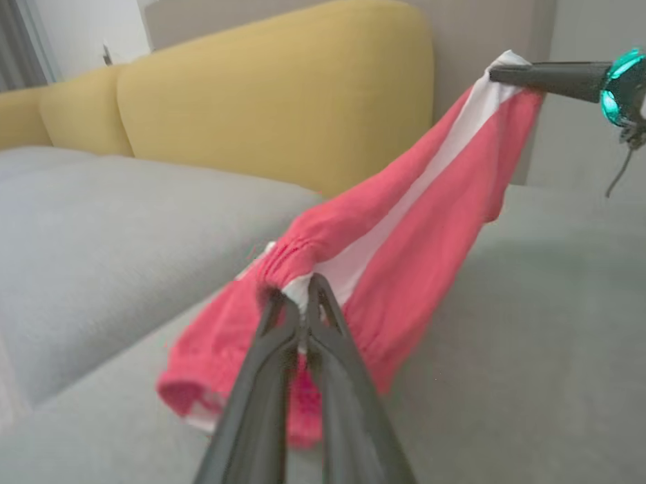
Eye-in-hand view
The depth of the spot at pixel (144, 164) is ninety-eight centimetres.
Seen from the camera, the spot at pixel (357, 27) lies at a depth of sixty-one centimetres.
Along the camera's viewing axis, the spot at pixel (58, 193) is seventy-four centimetres out.
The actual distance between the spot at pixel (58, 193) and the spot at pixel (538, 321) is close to ninety-four centimetres.
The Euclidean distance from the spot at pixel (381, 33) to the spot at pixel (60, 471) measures seventy-three centimetres.
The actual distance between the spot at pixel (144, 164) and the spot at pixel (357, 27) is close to seventy-two centimetres.
